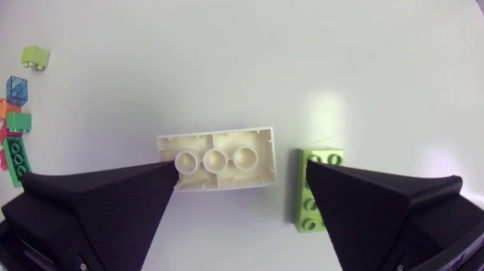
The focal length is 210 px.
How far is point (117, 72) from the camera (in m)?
0.162
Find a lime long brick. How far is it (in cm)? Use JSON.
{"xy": [306, 213], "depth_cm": 13.2}
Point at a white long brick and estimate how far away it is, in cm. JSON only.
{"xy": [218, 159], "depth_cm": 11.1}
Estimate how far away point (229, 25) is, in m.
0.165
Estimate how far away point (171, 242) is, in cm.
14.8
